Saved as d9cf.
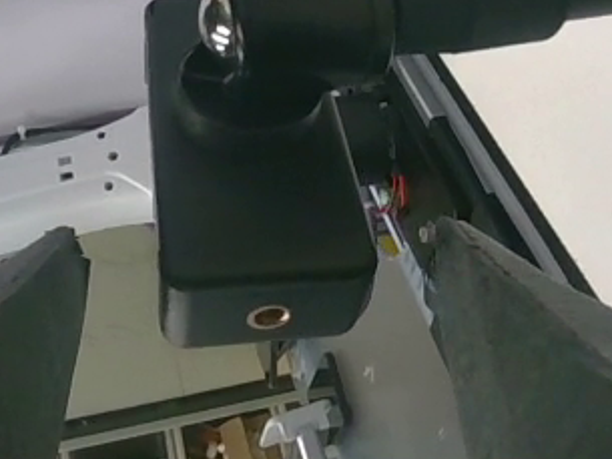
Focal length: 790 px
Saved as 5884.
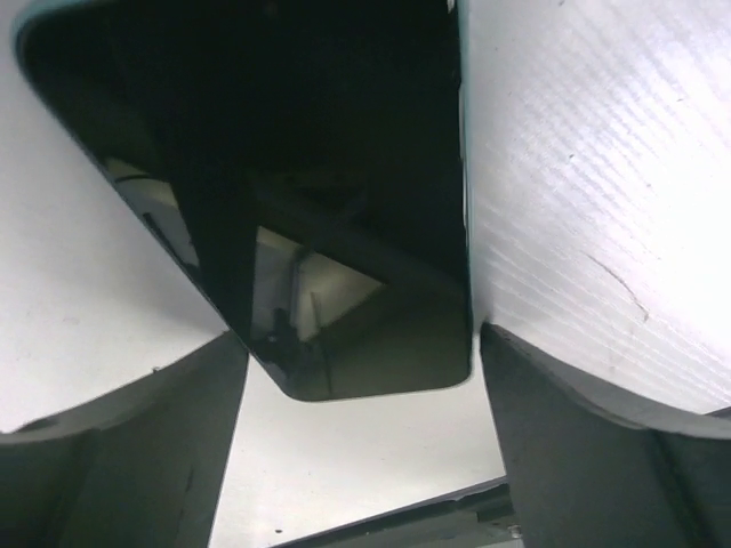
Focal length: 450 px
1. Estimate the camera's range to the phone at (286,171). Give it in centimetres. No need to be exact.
9
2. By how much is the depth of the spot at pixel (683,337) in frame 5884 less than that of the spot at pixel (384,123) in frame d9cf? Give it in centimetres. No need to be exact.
35
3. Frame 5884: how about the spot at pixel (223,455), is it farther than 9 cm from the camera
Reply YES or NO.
YES
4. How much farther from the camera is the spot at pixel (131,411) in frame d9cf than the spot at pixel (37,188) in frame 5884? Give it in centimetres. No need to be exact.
247
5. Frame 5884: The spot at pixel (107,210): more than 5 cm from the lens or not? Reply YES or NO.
YES
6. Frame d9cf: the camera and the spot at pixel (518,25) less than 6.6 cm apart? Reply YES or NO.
NO
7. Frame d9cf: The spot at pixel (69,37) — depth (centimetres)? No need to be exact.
76
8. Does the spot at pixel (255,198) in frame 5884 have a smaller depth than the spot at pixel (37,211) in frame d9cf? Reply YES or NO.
YES
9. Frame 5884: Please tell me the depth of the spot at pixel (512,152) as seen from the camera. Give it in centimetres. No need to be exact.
9
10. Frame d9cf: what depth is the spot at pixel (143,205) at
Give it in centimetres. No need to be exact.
47
